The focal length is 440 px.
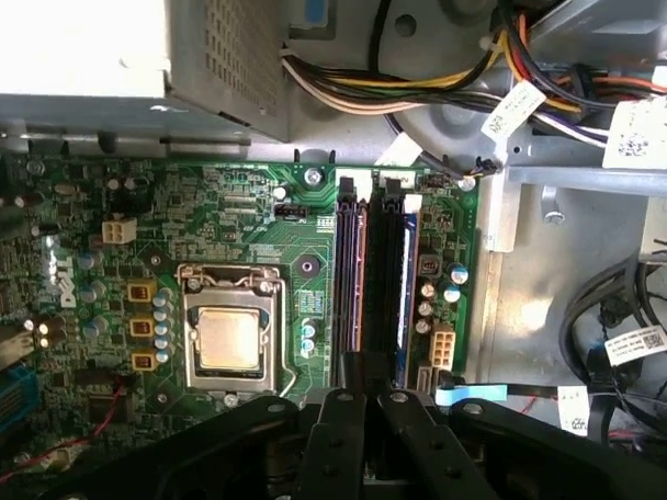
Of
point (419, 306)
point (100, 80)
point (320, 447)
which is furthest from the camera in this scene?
point (419, 306)

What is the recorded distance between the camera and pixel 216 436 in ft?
0.309

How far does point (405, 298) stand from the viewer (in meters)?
0.190

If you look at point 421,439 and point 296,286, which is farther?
point 296,286

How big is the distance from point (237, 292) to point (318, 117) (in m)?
0.093

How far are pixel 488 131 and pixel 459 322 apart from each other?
95 mm

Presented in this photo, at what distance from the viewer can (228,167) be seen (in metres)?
0.204

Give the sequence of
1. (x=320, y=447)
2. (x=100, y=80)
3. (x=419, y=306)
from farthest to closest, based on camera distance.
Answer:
1. (x=419, y=306)
2. (x=320, y=447)
3. (x=100, y=80)

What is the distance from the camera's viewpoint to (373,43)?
0.199 metres

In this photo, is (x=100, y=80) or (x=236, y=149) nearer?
(x=100, y=80)

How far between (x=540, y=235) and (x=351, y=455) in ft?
0.594

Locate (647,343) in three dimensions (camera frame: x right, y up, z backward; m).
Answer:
(0.139, -0.041, -0.190)

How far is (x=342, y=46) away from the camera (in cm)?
20.1

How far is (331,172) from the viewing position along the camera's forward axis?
20.4 centimetres

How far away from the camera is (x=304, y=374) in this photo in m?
0.224

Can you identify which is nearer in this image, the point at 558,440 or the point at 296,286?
the point at 558,440

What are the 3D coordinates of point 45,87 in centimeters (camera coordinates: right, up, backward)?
(-4.1, 2.3, -6.1)

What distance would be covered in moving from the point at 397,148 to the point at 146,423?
0.195 m

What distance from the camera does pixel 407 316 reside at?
0.633ft

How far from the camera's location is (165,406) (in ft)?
0.751

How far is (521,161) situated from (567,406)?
0.398 ft

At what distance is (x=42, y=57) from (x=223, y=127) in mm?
68

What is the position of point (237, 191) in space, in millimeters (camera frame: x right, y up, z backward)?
(-46, 28, -206)
